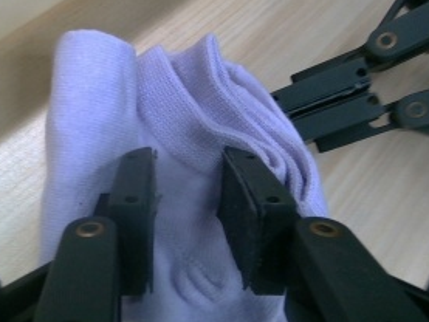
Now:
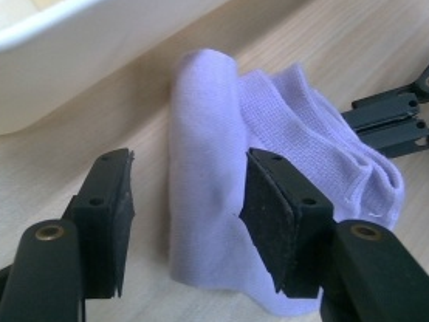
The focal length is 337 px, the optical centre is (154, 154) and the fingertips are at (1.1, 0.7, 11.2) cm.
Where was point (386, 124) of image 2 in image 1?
[330, 102]
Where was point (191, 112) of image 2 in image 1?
[71, 115]
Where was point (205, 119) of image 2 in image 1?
[88, 125]
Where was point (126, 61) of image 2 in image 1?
out of view
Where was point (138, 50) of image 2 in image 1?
[2, 30]
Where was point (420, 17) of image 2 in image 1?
out of view
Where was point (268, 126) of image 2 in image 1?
[167, 124]
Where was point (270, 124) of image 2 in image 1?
[169, 122]
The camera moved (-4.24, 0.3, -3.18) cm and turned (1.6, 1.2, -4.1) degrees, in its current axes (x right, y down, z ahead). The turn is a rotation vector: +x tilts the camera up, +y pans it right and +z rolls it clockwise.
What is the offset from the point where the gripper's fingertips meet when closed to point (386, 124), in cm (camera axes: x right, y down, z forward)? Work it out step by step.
Match in image 1: (330, 102)
Lens distortion: small
With the camera's turn undone = (330, 102) rotated by (-1.6, -1.2, 4.1) degrees = (323, 124)
Shift in x = 323 - 386 = -63 px
Pixels from centre = 323 - 154 = 169 px
Depth = (focal length · move right - pixels from centre · move ahead) / shift = (337 · (-4.24) - 169 · (-3.18)) / (-63) = (-1428.88 - (-537.42)) / (-63) = -891.46 / (-63) = 14.2 cm
Right of the camera = (x - centre x) · depth / focal length = (386 - 154) · 14.2 / 337 = 9.8 cm
Down from the camera = (y - centre y) · depth / focal length = (124 - 154) · 14.2 / 337 = -1.3 cm
Offset = (right, down, depth) - fingertips = (9.8, -1.3, 14.2) - (1.1, 0.7, 11.2) = (8.7, -2.0, 3.0) cm
Between the fingers? no
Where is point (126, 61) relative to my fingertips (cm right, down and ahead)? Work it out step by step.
Match in image 1: out of view, so can't triangulate
Depth ≈ 13.4 cm
Right of the camera = (x - centre x) · depth / focal length = (126 - 154) · 13.4 / 337 = -1.1 cm
Down from the camera = (y - centre y) · depth / focal length = (61 - 154) · 13.4 / 337 = -3.7 cm
Offset = (right, down, depth) - fingertips = (-1.1, -3.7, 13.4) - (1.1, 0.7, 11.2) = (-2.2, -4.4, 2.2) cm
Between the fingers? no
